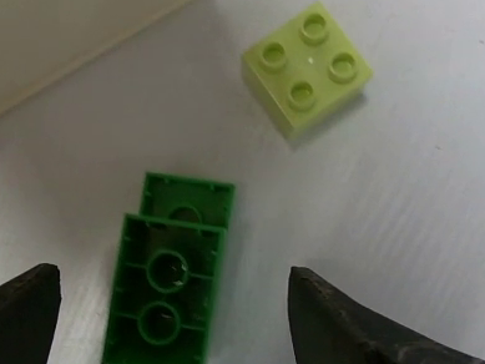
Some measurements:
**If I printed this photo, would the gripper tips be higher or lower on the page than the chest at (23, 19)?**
The gripper tips are lower in the photo.

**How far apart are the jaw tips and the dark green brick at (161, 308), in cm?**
Estimated at 1.1 centimetres.

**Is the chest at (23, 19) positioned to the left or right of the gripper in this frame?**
It's left for the chest at (23, 19).

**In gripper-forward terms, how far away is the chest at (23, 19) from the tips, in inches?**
Still 2.4 inches.

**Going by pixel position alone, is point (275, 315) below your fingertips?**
Yes.

